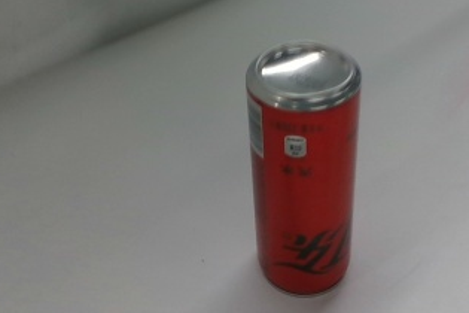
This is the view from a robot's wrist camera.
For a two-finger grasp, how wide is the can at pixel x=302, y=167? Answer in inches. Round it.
Around 2 in across.
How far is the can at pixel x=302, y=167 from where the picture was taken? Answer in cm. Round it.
Roughly 31 cm.
